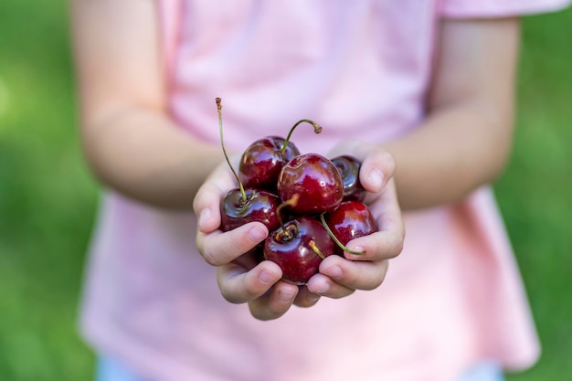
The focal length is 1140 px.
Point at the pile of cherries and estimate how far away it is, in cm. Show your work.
Pixel: (296, 202)
Edge pixels: (216, 100), (362, 253)
Size in the image = √((362 - 216)² + (253 - 100)²) = 211 px
Actual size ≈ 8.3 cm
Depth = focal length · actual size / size in the image = 1140 · 8.3 / 211 = 44.8 cm
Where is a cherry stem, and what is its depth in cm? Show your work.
Pixel: (225, 150)
Edge pixels: (215, 99), (242, 200)
Size in the image = √((242 - 215)² + (200 - 99)²) = 105 px
Actual size ≈ 4.2 cm
Depth = focal length · actual size / size in the image = 1140 · 4.2 / 105 = 45.6 cm
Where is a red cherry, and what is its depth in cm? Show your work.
Pixel: (245, 199)
Edge pixels: (216, 99), (270, 230)
Size in the image = √((270 - 216)² + (230 - 99)²) = 142 px
Actual size ≈ 5.5 cm
Depth = focal length · actual size / size in the image = 1140 · 5.5 / 142 = 44.2 cm
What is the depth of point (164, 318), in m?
0.592
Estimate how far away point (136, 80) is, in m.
0.565
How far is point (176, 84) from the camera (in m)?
0.583
